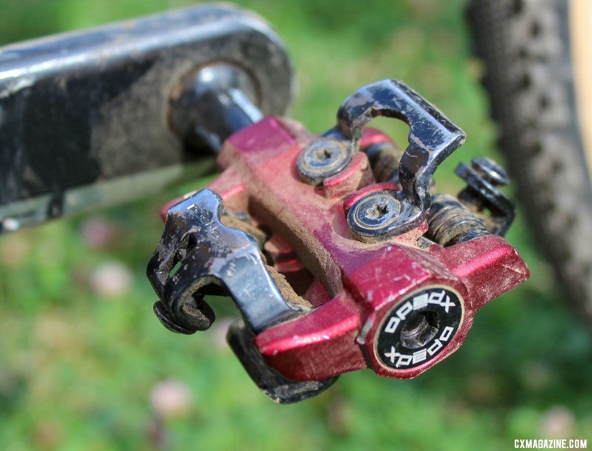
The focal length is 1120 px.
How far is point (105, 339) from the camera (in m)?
0.421
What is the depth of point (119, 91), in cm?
29.3
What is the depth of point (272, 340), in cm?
21.1
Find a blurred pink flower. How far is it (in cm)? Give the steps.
Position in the image: (111, 279)
Endpoints: (91, 281), (132, 277)
Size in pixels = sqrt((132 - 91)^2 + (281 - 277)^2) = 41 px
True size: about 1.7 cm
Depth = focal length * true size / size in pixels = 1120 * 1.7 / 41 = 46.4 cm
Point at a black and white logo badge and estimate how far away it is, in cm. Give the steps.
Position in the image: (418, 328)
Endpoints: (381, 360), (457, 293)
Size in pixels = sqrt((457 - 381)^2 + (360 - 293)^2) = 101 px
True size: about 2.0 cm
Depth = focal length * true size / size in pixels = 1120 * 2.0 / 101 = 22.2 cm
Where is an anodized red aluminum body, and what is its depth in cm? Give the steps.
Position in the image: (345, 259)
Endpoints: (218, 158), (461, 342)
Size in pixels = sqrt((461 - 218)^2 + (342 - 158)^2) = 305 px
True size: about 6.1 cm
Depth = focal length * true size / size in pixels = 1120 * 6.1 / 305 = 22.4 cm
